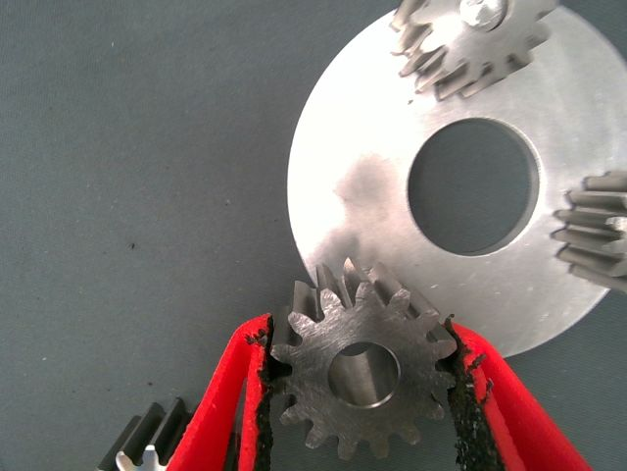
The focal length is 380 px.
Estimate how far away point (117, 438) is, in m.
0.16
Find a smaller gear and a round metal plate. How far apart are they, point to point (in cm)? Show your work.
Smaller gear: at (462, 46), depth: about 10.9 cm
Round metal plate: at (364, 125), depth: about 13.7 cm
Gap across the image: about 2.9 cm
Depth gap = 13.7 - 10.9 = 2.8 cm
Straight-line distance = sqrt(gap across the image^2 + depth gap^2) = sqrt(2.9^2 + 2.8^2) = 4.0 cm
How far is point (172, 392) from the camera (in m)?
0.16
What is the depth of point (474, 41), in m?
0.11
